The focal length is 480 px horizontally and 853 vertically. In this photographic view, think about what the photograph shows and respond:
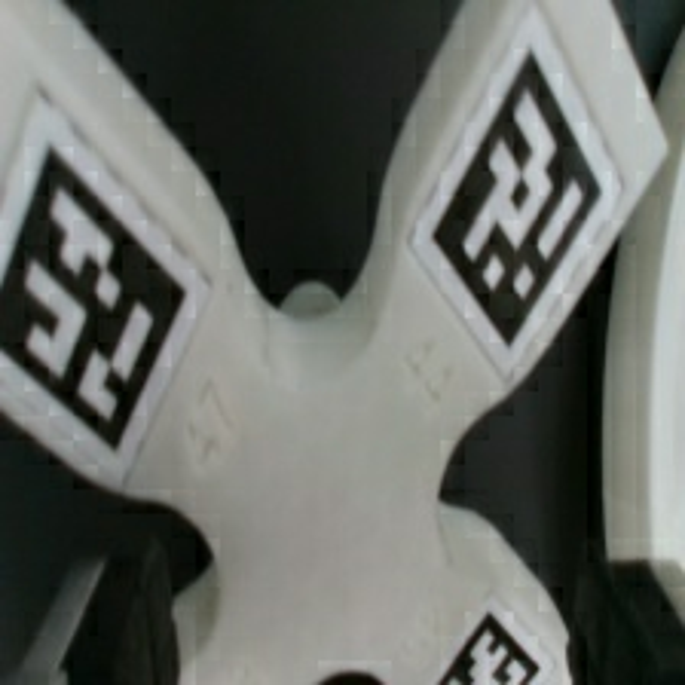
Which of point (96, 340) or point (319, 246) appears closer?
point (96, 340)

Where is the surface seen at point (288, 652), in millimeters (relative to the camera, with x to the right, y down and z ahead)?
(-11, 35, 95)

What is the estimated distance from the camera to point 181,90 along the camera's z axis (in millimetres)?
127

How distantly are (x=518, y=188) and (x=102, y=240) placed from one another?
61 mm

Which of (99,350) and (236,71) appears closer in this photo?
(99,350)

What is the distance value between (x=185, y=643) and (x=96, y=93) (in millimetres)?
59

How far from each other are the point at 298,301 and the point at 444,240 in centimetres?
4.6

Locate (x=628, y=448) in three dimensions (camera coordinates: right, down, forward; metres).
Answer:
(0.072, 0.016, 0.125)

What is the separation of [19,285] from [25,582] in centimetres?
7.7

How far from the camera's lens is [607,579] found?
7.4 cm

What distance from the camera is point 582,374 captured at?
13.7 centimetres

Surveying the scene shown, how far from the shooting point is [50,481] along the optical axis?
0.402 ft

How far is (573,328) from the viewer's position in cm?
13.7

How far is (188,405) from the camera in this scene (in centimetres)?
7.6

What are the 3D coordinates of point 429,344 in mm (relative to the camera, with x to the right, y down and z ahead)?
(14, 1, 80)

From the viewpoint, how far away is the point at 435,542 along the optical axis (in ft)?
0.308

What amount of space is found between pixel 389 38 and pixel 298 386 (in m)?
0.076

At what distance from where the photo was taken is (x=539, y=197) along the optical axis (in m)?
0.075

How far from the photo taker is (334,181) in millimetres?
131

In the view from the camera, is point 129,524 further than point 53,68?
Yes

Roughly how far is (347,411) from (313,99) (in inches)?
2.60
